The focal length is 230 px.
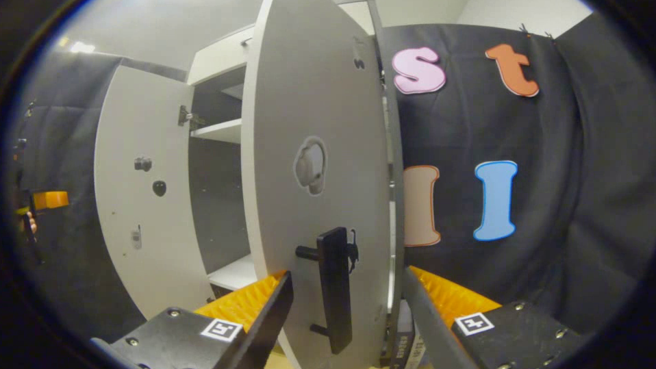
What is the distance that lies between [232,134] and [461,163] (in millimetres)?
729

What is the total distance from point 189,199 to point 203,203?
65 millimetres

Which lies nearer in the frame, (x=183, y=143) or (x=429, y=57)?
(x=183, y=143)

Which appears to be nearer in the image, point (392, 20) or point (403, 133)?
point (403, 133)

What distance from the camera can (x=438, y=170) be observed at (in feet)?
2.20

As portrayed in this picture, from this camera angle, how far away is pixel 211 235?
0.59 m

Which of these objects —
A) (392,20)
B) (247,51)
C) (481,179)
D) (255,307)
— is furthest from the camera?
(392,20)

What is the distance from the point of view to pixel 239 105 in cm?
72.3

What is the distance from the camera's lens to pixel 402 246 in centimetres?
35.3

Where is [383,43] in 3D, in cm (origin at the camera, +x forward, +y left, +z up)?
(34.4, -10.4, 32.0)

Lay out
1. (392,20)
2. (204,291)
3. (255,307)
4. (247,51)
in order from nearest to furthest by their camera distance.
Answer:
1. (255,307)
2. (247,51)
3. (204,291)
4. (392,20)

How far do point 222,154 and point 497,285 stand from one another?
1154 millimetres

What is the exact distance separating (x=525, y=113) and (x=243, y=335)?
93.0 cm

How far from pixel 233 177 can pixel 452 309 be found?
29.59 inches

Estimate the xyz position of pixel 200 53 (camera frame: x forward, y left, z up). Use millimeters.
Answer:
(487, 414, 463)

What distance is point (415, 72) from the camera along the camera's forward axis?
0.68 meters

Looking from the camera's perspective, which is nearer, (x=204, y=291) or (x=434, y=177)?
(x=204, y=291)

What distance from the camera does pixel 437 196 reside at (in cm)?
67.7

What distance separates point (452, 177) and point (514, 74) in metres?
0.55

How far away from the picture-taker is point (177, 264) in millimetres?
427

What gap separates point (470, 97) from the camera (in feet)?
1.97

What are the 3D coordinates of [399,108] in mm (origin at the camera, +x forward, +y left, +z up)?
(714, -253, 310)

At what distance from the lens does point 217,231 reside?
612 mm
